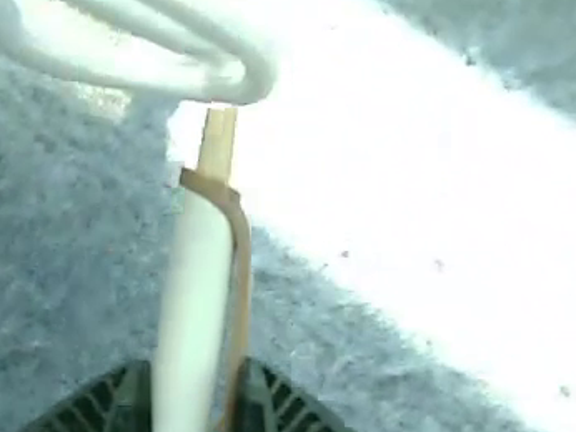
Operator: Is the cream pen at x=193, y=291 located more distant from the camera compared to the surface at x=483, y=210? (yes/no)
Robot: no
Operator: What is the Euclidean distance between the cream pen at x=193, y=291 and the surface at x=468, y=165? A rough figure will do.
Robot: 0.10 meters
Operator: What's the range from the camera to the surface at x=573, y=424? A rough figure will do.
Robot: 0.18 meters
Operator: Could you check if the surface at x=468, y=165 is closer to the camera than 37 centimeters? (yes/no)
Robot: yes
